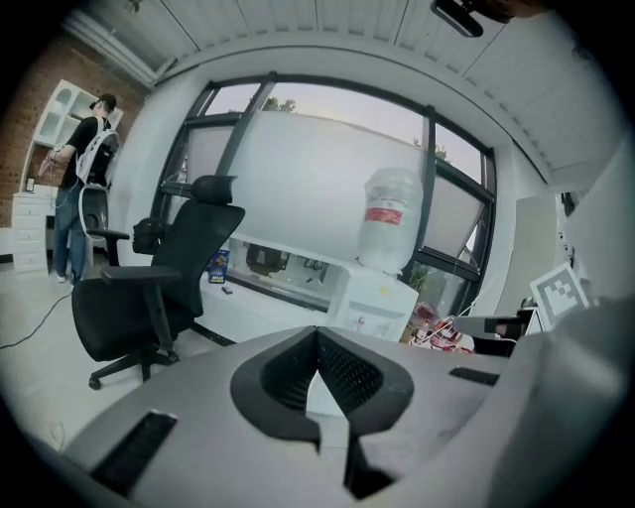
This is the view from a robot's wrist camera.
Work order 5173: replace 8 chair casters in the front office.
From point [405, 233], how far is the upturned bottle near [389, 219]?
around 9 cm

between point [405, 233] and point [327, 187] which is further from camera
point [327, 187]

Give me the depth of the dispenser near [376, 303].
around 54 cm

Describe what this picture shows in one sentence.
A fisheye view from a gripper shows a bright room with a black office chair, a water dispenser in front of large dark-framed windows, and a person with a backpack standing at the left.

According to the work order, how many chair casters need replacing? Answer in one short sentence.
The work order calls for 8 chair casters to be replaced.

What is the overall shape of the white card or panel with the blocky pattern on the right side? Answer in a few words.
Square, seen at a tilt

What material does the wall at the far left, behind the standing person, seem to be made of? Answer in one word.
Brick

